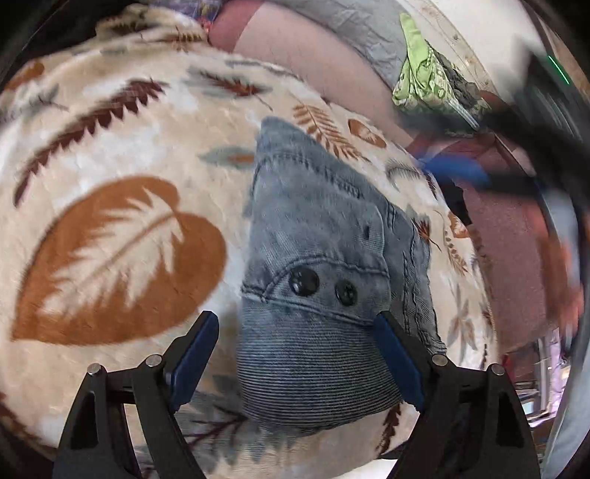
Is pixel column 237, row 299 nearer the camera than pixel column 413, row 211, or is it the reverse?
pixel column 237, row 299

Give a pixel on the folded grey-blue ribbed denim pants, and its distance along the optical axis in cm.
column 326, row 279, 11.0 centimetres

